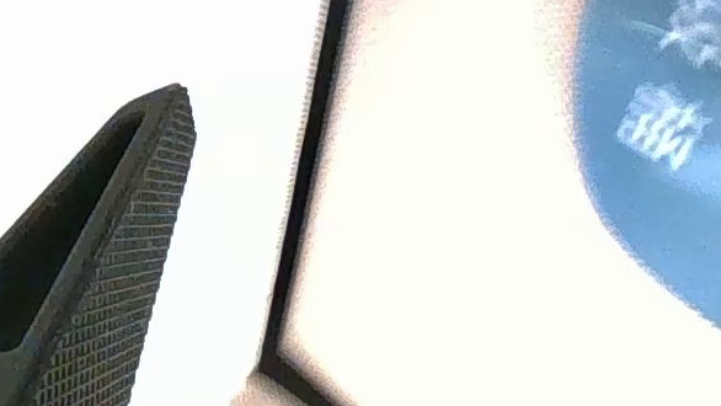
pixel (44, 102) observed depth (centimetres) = 21.3
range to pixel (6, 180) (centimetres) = 24.8
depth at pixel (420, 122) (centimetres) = 16.2
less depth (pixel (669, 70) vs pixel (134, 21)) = pixel (669, 70)
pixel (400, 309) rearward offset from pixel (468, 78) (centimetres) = 4.6
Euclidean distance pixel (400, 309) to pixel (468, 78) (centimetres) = 6.8
